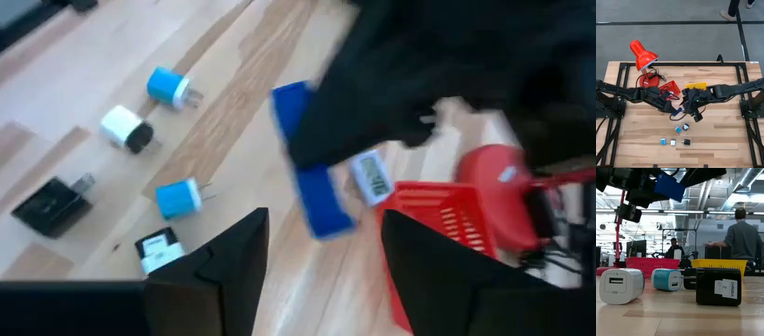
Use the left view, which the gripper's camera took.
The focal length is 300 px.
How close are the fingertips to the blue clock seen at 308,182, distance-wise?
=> 1.6 centimetres from the fingertips.
